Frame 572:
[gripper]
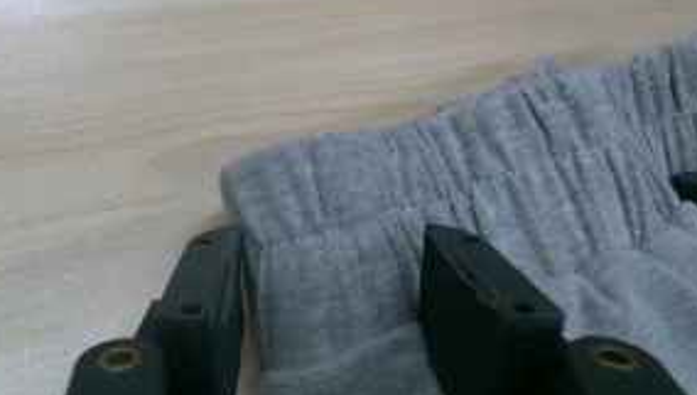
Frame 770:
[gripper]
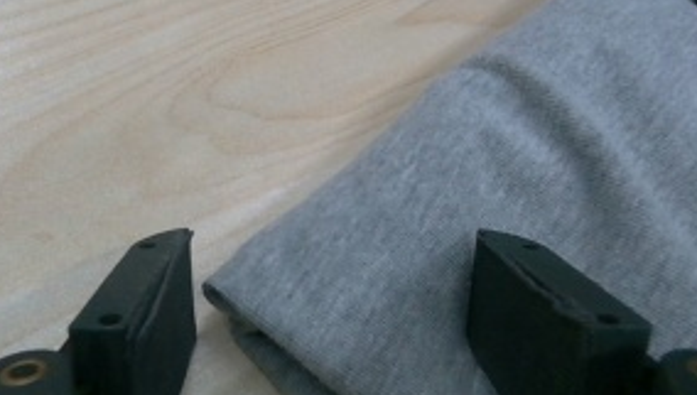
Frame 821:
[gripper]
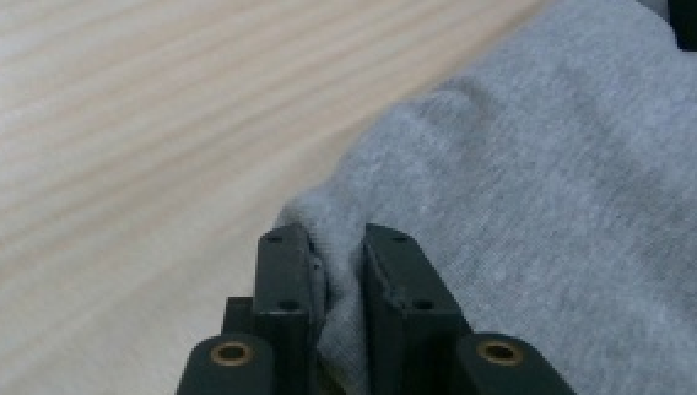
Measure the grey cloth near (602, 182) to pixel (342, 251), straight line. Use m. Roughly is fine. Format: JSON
{"answer_m": 0.09}
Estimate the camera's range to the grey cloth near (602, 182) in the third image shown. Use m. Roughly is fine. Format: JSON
{"answer_m": 0.15}
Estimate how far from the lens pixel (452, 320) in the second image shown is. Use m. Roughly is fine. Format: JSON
{"answer_m": 0.09}
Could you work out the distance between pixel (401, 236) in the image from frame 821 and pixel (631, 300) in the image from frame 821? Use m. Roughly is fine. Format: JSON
{"answer_m": 0.06}
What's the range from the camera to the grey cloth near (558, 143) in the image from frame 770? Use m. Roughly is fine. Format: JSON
{"answer_m": 0.12}
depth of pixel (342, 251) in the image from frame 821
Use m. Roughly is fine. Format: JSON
{"answer_m": 0.10}
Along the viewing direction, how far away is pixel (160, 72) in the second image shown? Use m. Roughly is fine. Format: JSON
{"answer_m": 0.14}
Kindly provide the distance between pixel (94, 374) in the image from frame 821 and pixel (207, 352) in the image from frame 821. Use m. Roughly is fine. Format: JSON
{"answer_m": 0.05}
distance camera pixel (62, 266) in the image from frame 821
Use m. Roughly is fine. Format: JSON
{"answer_m": 0.12}
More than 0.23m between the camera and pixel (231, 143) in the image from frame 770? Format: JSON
{"answer": false}
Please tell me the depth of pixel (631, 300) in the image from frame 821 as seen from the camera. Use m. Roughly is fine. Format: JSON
{"answer_m": 0.13}
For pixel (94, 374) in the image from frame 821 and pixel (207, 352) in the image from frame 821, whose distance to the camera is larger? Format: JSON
{"answer": "pixel (94, 374) in the image from frame 821"}
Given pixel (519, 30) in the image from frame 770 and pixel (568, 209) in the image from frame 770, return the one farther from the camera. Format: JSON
{"answer": "pixel (519, 30) in the image from frame 770"}
